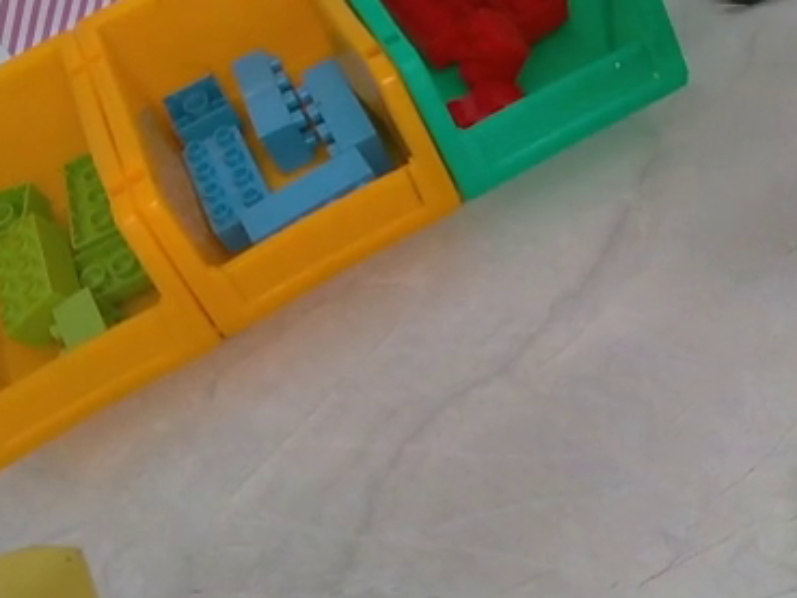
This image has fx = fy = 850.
[request] To widen the gap between the light-blue lego at (225, 171) and the lime green brick at (33, 257) by moving only the lime green brick at (33, 257), should it be shoved right or left in the image?
[reply] left
[request] Which image direction, left or right, takes a centred tool away from the light-blue lego at (225, 171)?
[reply] right
